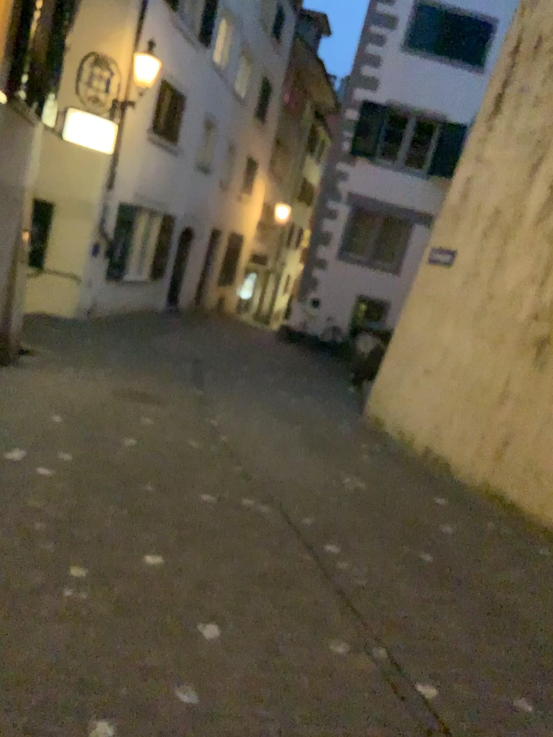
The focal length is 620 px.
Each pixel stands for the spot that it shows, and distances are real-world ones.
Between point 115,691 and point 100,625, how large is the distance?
40 centimetres

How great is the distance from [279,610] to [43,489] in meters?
1.64

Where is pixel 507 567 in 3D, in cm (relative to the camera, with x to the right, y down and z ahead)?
(159, 142, 428)

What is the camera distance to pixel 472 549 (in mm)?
4500

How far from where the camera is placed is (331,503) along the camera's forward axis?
196 inches

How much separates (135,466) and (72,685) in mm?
2671

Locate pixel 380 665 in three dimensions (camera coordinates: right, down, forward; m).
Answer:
(0.45, 1.32, 2.69)

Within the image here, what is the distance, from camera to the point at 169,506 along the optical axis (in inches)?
158

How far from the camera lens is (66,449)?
4598mm

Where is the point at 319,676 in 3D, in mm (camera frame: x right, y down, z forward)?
(176, 1261, 2482)

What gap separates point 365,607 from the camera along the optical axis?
3225mm

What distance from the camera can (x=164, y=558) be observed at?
3.20 metres

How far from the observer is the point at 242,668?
2398 mm

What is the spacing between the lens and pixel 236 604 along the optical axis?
2.90 meters

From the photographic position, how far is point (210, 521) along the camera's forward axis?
3.95 meters
